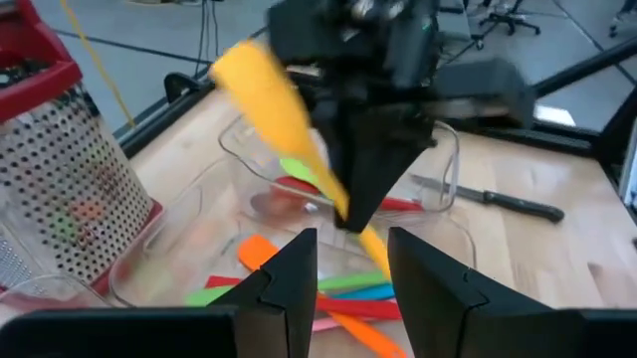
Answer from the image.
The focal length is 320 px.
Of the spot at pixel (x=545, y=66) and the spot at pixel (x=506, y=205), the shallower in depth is the spot at pixel (x=506, y=205).
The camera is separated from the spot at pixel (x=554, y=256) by 397mm.
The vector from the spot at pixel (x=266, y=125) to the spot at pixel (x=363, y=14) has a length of 74mm.
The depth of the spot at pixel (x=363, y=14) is 160mm.
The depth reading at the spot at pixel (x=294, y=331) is 66mm.
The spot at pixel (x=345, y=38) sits 165mm from the camera.
